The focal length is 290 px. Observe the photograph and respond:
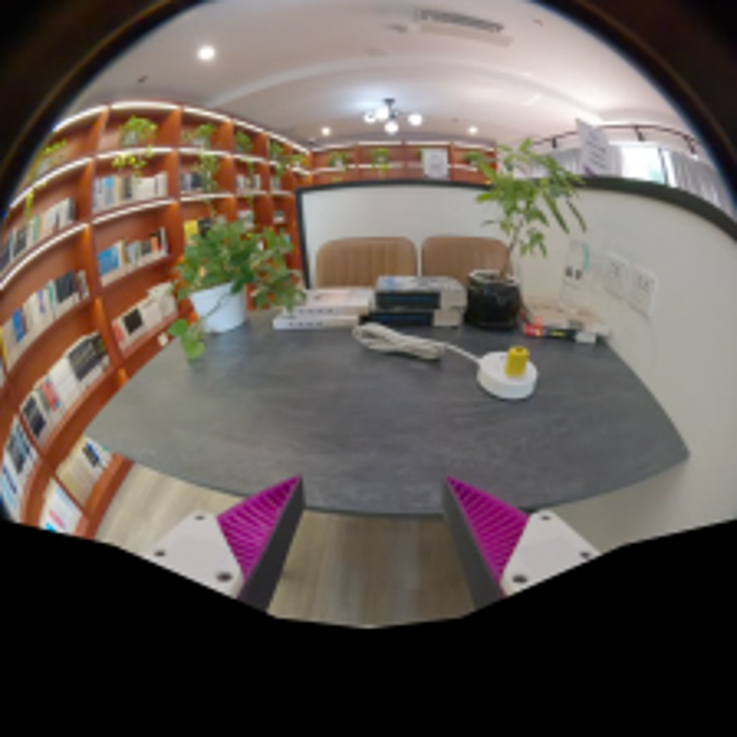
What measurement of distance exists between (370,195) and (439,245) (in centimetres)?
67.2

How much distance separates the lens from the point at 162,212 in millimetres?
1470

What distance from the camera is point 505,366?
42.8 centimetres

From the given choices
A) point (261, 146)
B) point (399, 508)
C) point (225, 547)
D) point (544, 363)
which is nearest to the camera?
point (225, 547)

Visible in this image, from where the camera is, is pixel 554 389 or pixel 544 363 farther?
pixel 544 363

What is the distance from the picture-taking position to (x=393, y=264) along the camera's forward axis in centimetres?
109.2

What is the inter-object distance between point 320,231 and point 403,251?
0.758 metres

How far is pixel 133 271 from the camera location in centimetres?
126.7

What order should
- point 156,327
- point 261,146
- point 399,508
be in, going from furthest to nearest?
point 261,146 → point 156,327 → point 399,508

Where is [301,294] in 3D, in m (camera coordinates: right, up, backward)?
(-0.173, 0.186, -0.703)

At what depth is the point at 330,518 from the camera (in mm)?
1015

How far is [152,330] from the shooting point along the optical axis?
1.539 metres

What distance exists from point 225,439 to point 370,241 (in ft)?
3.137

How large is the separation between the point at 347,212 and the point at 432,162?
1.978 feet

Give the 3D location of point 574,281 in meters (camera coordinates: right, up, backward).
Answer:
(0.503, 0.212, -0.549)

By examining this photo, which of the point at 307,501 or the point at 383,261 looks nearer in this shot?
the point at 307,501

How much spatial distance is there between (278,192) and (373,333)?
3601 mm

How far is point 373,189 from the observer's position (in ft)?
4.654

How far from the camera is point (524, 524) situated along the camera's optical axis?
0.089 m

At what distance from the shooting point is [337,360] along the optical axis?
541 millimetres

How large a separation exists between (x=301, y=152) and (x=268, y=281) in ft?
14.533

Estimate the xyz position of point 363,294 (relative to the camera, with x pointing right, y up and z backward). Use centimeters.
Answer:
(-1.4, 18.6, -71.7)

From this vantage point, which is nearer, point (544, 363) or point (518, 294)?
point (544, 363)
